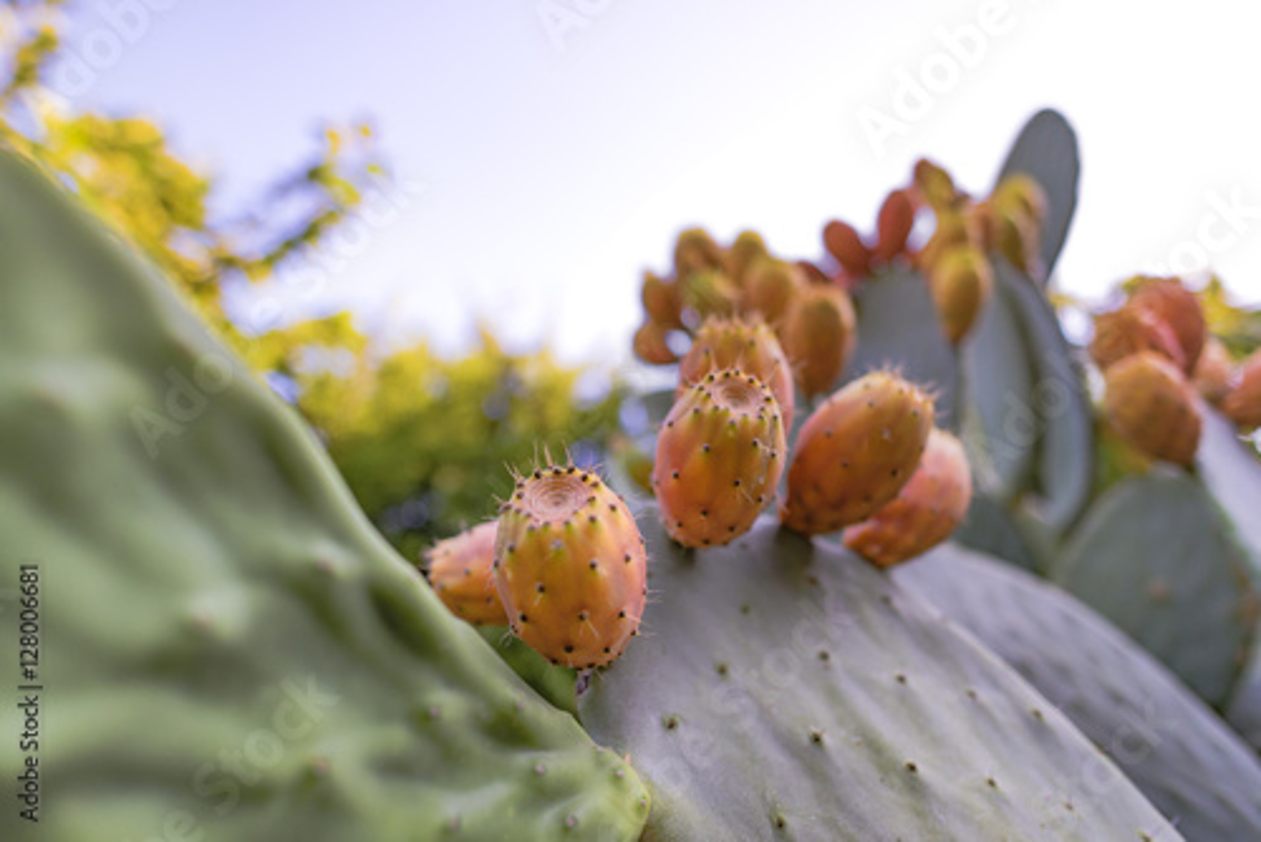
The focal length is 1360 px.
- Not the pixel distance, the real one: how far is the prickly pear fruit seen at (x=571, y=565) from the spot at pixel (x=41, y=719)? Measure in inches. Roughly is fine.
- 6 in
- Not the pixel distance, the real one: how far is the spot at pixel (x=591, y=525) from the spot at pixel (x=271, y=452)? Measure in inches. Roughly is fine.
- 4 in
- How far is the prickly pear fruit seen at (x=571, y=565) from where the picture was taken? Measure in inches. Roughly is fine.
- 18 in
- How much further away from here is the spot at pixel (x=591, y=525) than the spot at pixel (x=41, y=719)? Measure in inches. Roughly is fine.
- 3 in
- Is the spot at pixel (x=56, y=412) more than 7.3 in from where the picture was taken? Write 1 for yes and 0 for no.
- 1
